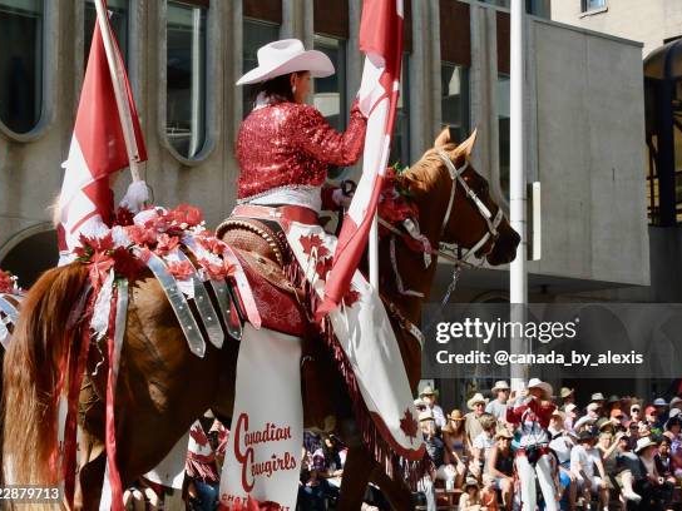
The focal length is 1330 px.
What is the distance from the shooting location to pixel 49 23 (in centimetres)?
2218

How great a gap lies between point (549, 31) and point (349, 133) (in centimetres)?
2560

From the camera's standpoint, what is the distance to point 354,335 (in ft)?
24.8

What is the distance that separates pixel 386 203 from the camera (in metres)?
8.41

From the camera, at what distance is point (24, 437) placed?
257 inches

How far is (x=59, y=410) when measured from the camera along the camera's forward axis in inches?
268

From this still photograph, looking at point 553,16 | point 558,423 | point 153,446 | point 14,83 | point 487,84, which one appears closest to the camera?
point 153,446

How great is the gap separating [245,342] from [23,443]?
130 cm

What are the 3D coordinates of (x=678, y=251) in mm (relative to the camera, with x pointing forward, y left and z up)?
(36329, -9229, 120)

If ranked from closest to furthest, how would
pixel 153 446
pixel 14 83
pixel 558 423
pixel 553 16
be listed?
pixel 153 446 → pixel 558 423 → pixel 14 83 → pixel 553 16

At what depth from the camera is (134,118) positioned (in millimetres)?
8887

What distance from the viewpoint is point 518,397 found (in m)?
14.7

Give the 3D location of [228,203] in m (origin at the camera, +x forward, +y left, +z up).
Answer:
(25.08, 2.11, 0.98)

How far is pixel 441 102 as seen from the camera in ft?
97.0

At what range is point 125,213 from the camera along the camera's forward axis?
7.51 m

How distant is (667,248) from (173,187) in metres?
17.2

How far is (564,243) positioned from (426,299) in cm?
2339

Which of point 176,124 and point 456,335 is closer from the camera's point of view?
point 456,335

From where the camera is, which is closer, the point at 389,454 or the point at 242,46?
the point at 389,454

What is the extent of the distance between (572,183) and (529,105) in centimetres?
224

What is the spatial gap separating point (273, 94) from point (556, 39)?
25.2m

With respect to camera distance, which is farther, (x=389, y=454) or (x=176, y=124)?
(x=176, y=124)

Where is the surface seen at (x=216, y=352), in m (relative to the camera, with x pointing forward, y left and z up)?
(7.07, 0.66, -0.52)
